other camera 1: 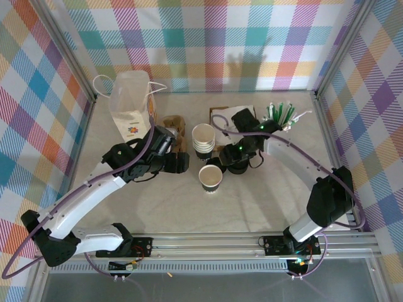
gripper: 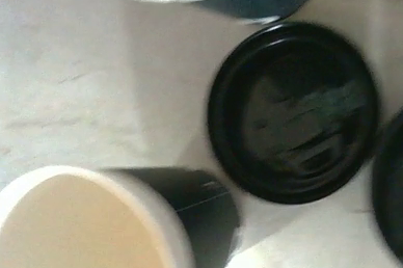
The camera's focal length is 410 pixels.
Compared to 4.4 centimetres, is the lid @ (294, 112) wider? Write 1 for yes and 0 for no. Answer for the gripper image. 1
